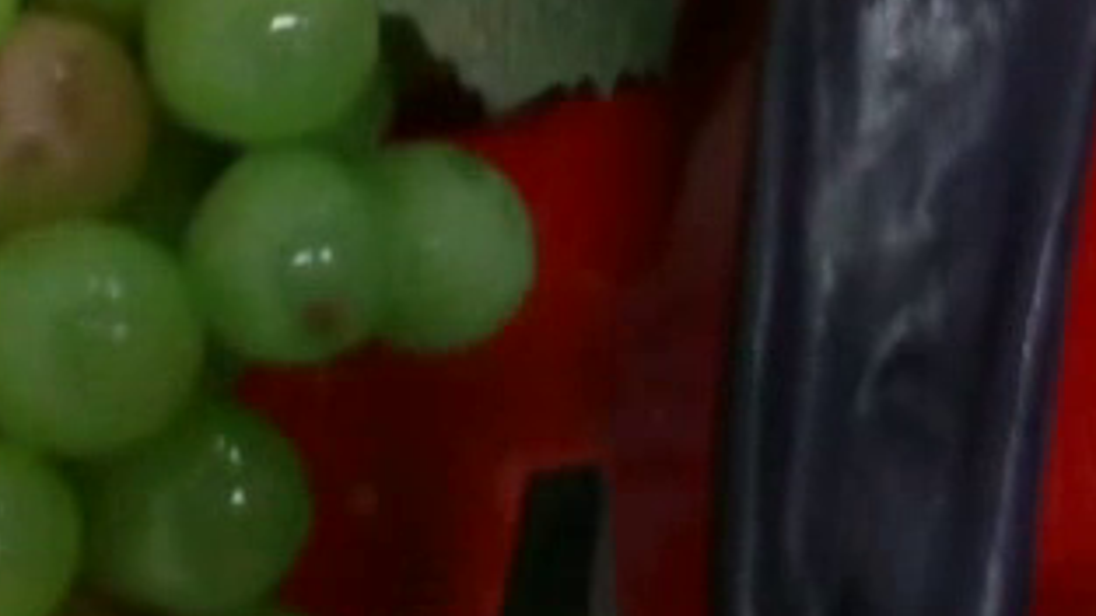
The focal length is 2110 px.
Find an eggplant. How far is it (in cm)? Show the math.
Position in the image: (943, 8)
Opposite edges: (747, 212), (1073, 254)
Span in the image = √((1073 − 747)² + (254 − 212)²) = 329 px
Actual span ≈ 3.2 cm
Distance = focal length × actual span / span in the image = 2110 × 3.2 / 329 = 20.5 cm
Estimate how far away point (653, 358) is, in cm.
24.2
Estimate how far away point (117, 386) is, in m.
0.180
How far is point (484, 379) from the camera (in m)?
0.243
